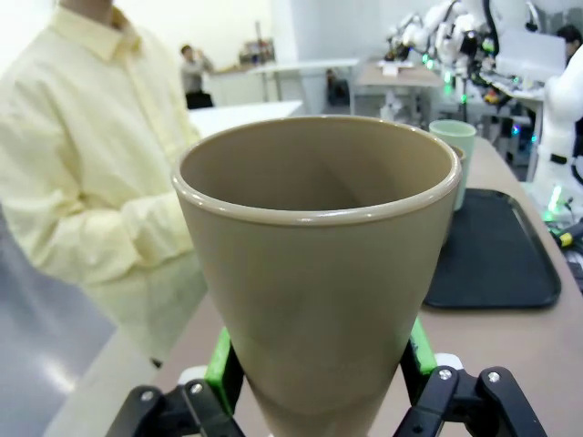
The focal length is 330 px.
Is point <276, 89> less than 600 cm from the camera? yes
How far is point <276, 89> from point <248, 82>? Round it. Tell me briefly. Roughly 38 cm.
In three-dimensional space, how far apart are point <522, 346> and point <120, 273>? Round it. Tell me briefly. Around 61 cm.
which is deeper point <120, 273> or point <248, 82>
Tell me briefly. Point <248, 82> is deeper.
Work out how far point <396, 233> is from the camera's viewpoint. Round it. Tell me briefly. Its depth is about 6 cm.
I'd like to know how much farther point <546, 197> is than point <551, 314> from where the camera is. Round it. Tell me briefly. Looks like 42 cm.
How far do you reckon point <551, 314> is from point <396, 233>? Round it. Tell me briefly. 47 cm or so.
